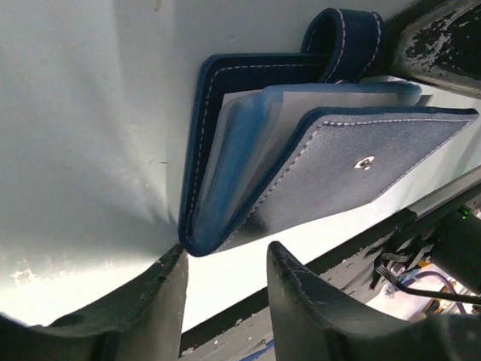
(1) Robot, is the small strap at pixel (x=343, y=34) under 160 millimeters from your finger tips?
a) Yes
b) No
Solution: a
